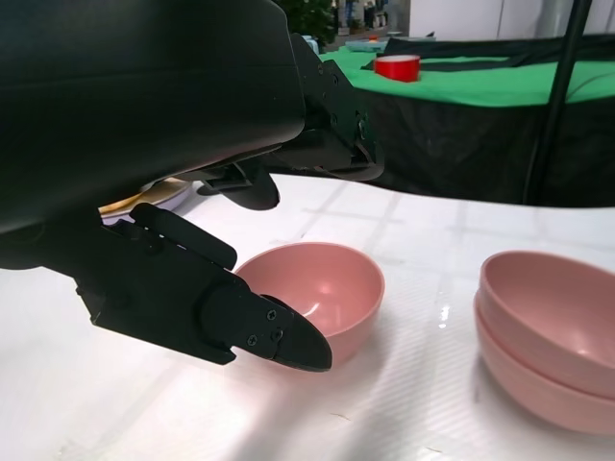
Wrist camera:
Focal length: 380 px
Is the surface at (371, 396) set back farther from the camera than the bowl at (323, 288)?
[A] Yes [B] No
B
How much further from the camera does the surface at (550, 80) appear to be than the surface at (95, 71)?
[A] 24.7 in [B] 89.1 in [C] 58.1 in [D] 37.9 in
A
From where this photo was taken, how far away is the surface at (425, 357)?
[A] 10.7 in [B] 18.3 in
A
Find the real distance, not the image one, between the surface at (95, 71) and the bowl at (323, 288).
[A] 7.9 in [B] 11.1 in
B
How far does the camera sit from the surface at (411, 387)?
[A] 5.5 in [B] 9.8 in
B
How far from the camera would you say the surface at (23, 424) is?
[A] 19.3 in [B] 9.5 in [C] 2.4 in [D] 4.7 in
B
